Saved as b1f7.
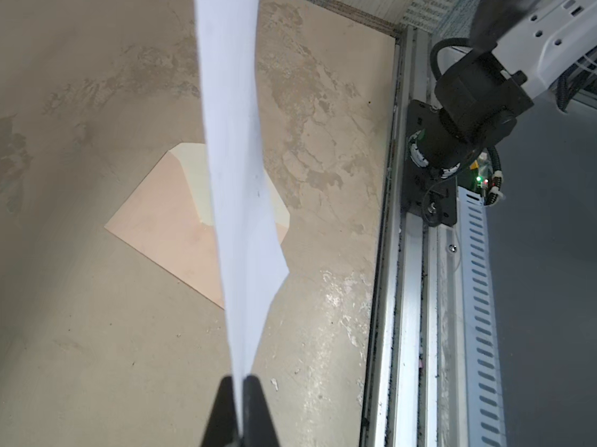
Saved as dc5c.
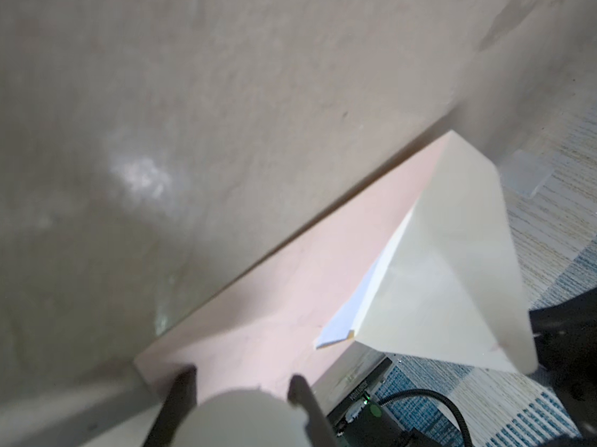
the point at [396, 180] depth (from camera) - 123 mm
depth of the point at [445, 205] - 151 mm
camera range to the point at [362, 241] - 136 mm
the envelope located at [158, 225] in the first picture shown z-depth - 352 mm
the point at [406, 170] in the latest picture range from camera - 124 mm
